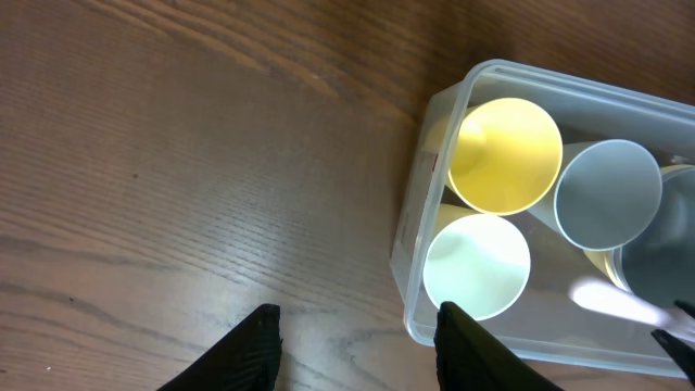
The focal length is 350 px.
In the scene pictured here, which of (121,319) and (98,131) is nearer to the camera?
(98,131)

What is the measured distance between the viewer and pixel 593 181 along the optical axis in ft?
0.91

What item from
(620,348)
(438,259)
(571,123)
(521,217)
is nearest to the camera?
(438,259)

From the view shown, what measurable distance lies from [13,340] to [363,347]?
304mm

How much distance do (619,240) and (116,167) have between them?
38.4cm

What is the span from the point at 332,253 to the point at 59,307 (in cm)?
23.8

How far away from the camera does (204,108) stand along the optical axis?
28.1 cm

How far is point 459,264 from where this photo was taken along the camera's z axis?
253 millimetres

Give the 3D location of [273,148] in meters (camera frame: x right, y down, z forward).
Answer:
(-0.065, -0.040, 0.293)

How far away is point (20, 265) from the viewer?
288mm

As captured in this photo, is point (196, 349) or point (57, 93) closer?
point (57, 93)

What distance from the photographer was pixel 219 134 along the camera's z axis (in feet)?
0.94

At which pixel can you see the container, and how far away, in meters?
(418,235), 0.221 meters

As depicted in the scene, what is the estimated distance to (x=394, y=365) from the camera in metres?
0.35

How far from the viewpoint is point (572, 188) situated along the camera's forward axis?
0.29 meters

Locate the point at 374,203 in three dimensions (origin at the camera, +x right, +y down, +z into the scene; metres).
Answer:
(0.020, 0.007, 0.312)

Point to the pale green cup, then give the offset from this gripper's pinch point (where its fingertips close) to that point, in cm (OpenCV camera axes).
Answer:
[476, 266], offset (9.1, 1.7, 15.8)

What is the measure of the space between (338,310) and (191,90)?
0.23m

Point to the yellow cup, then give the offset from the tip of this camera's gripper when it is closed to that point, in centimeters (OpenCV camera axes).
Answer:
(505, 155), offset (12.2, -6.5, 18.0)

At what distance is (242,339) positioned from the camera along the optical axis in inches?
2.81
